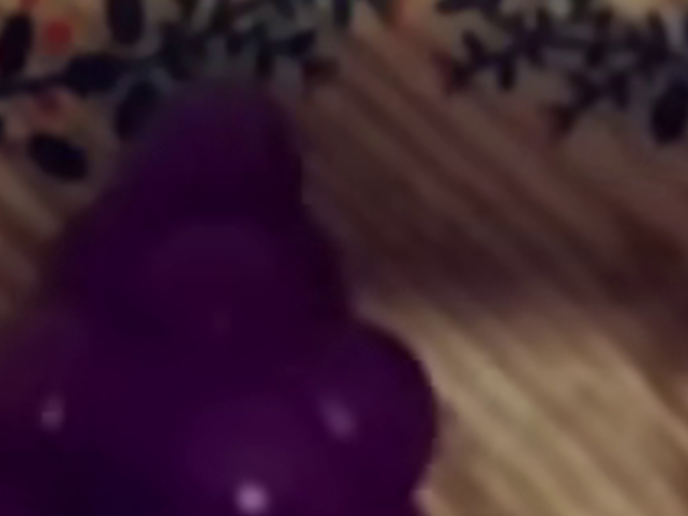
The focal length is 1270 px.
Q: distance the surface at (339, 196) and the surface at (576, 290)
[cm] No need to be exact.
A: Approx. 3 centimetres.
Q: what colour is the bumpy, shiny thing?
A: it's dark purple.
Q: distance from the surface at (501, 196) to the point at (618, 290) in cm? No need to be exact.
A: Approx. 2 centimetres.
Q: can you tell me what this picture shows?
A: it's a blurry close-up of a glossy purple object made of rounded bumps, a bit like a bunch of grapes, over a wood-grain surface with a dark leafy pattern along the top.
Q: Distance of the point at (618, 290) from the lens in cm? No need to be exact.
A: Approx. 14 centimetres.
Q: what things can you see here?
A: i can see a shiny bumpy object, a wood-grain surface and something with a leafy pattern.
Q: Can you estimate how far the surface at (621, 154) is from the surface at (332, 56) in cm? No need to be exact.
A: Approx. 4 centimetres.
